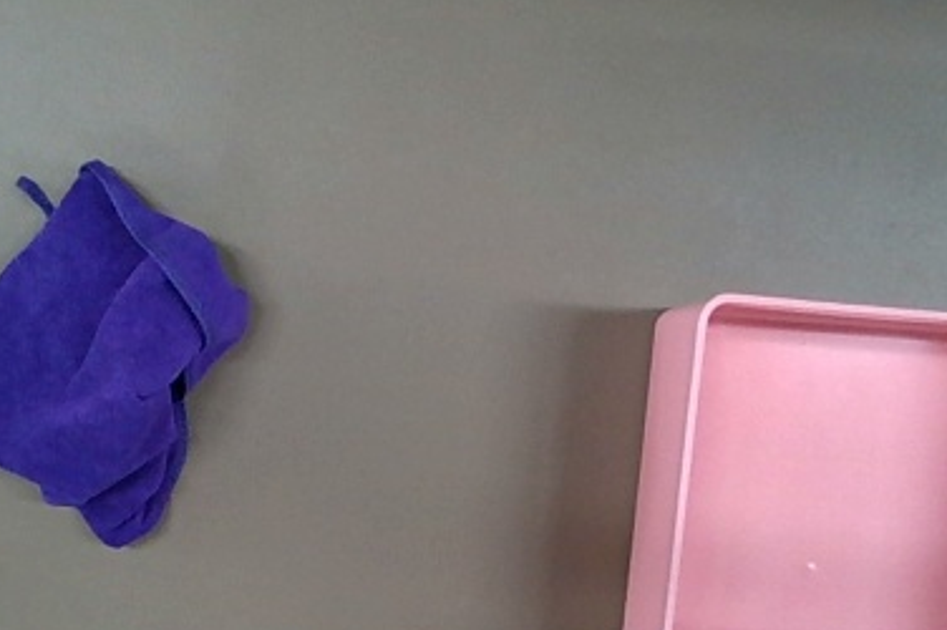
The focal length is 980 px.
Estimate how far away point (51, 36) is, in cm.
52.6
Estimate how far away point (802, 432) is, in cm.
57.8
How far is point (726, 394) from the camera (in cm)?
57.3
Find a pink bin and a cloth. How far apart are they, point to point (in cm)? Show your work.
Pink bin: at (882, 543), depth ≈ 59.1 cm
Cloth: at (81, 354), depth ≈ 52.5 cm
Offset across the image ≈ 47.8 cm
Depth offset = 59.1 - 52.5 = 6.6 cm
Straight-line distance = √(offset across the image² + depth offset²) = √(47.8² + 6.6²) = 48.3 cm
